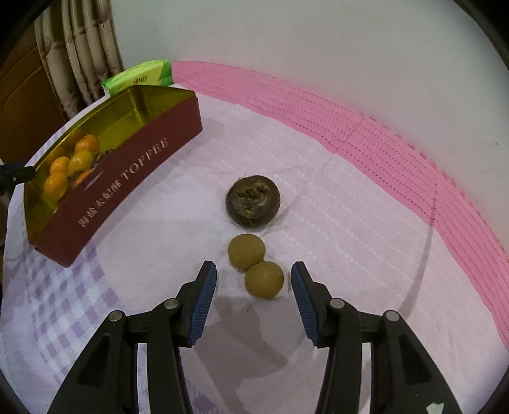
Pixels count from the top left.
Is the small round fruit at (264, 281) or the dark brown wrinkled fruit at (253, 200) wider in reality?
dark brown wrinkled fruit
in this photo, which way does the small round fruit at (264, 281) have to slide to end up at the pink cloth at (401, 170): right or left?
right
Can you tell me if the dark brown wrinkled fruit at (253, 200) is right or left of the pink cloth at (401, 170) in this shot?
left
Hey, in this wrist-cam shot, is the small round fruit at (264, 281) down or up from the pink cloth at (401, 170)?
down
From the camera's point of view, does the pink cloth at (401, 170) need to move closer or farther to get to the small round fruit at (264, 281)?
closer
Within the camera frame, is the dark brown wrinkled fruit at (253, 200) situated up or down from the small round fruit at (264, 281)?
up
